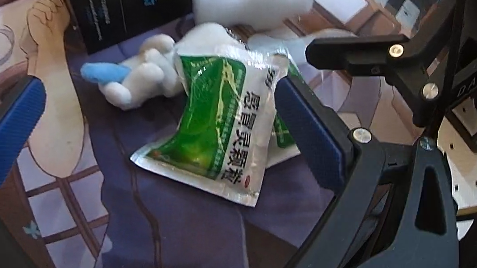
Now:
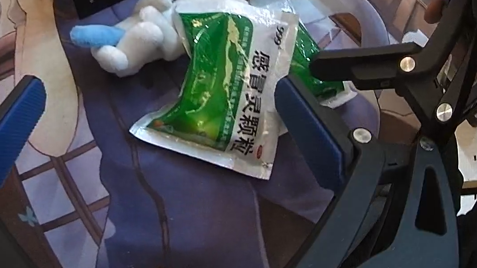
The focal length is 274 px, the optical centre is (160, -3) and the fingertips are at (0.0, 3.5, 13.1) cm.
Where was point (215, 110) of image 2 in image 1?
[208, 143]
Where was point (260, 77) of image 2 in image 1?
[250, 115]
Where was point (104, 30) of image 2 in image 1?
[112, 68]
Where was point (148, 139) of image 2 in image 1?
[146, 166]
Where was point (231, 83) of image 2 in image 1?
[223, 119]
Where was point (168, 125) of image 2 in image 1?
[165, 155]
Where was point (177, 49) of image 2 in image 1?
[176, 87]
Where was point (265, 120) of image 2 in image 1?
[254, 154]
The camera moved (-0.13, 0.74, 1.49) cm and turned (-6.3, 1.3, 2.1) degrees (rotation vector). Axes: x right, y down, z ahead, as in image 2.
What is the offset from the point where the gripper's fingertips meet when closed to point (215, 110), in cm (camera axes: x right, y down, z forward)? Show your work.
In image 1: (208, 143)
Lens distortion: too large to triangulate
Depth ≈ 11.4 cm
Right of the camera ≈ 2.5 cm
Down from the camera ≈ 5.1 cm
Offset = (right, down, depth) − fingertips = (2.5, 5.1, 11.4) − (0.0, 3.5, 13.1) = (2.5, 1.6, -1.7) cm
If I closed now, would that point be between the fingertips? maybe
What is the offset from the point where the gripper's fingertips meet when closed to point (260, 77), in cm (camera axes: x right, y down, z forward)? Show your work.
In image 1: (250, 115)
Lens distortion: too large to triangulate
Depth ≈ 11.9 cm
Right of the camera ≈ 4.7 cm
Down from the camera ≈ 3.8 cm
Offset = (right, down, depth) − fingertips = (4.7, 3.8, 11.9) − (0.0, 3.5, 13.1) = (4.7, 0.3, -1.2) cm
If I closed now, would that point be between the fingertips? maybe
